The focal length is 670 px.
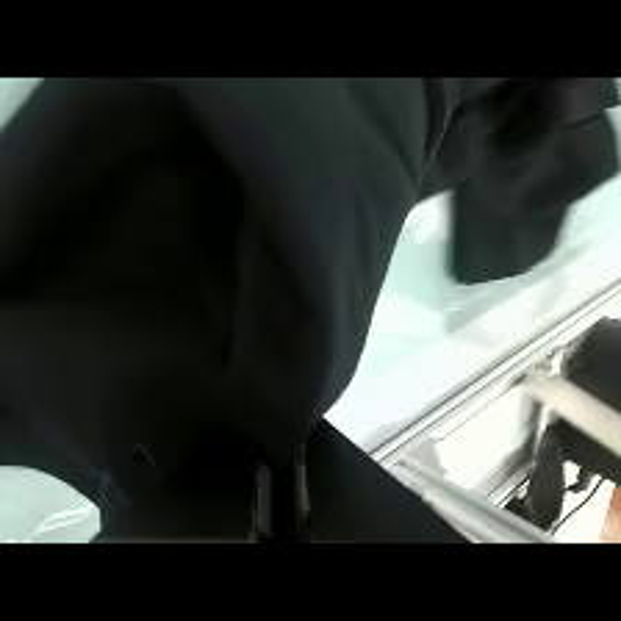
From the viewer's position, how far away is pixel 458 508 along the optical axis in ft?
1.275

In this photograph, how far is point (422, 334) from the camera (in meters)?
0.397

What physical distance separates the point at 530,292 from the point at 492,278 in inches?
4.16

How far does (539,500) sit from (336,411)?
0.300 m

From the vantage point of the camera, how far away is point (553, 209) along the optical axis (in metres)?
0.409

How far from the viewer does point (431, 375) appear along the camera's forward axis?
0.422 m

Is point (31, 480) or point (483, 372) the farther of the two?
point (483, 372)

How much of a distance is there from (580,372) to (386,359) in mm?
251

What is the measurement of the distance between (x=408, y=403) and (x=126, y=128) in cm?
26.6

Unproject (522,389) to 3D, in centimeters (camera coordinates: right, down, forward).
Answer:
(18.5, 5.4, 52.9)

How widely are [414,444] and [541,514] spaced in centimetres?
21.4

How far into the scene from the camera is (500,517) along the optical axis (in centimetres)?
37.9

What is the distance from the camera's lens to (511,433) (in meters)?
0.546

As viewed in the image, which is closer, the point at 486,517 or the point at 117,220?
the point at 117,220

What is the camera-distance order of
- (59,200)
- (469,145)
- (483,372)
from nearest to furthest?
(59,200) < (469,145) < (483,372)

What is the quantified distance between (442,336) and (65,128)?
0.919 feet

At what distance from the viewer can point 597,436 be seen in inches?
19.63

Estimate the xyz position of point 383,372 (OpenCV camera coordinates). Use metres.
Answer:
(0.054, 0.029, 0.381)

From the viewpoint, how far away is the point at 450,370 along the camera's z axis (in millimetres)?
438

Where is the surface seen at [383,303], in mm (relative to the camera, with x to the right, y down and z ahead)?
(51, -10, 358)

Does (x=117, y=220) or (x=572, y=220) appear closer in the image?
(x=117, y=220)

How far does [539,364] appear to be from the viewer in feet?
1.709

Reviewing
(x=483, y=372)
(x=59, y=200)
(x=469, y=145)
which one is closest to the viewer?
(x=59, y=200)
